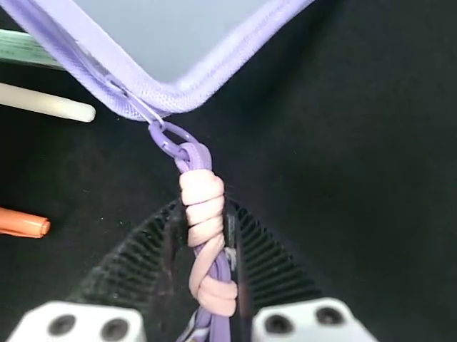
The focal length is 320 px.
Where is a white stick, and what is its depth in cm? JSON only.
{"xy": [13, 96], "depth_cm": 19.5}
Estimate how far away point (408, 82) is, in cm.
24.0
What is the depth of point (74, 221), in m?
0.215
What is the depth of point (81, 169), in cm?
21.3
